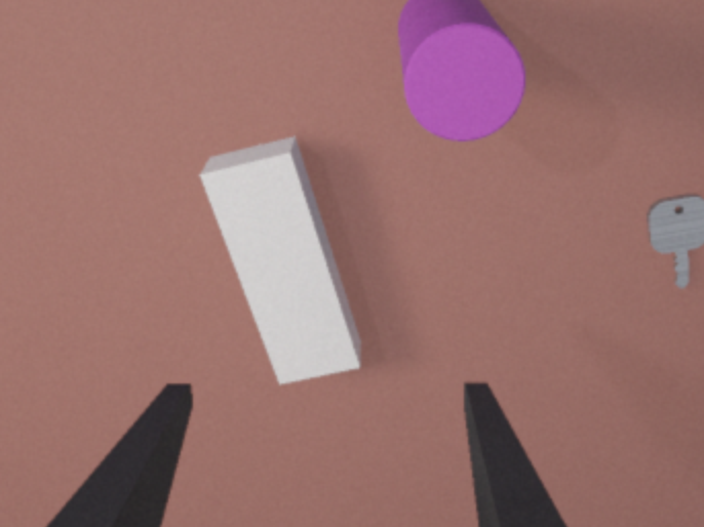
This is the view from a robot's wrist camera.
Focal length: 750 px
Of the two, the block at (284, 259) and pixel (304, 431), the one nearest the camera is the block at (284, 259).
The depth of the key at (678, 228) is 32.2 cm.
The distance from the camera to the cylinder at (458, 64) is 21.0 cm.
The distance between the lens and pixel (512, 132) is 30.7 cm.
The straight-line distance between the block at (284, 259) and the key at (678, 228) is 17.1 cm.
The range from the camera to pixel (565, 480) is 39.8 cm.
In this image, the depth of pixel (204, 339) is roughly 36.2 cm.
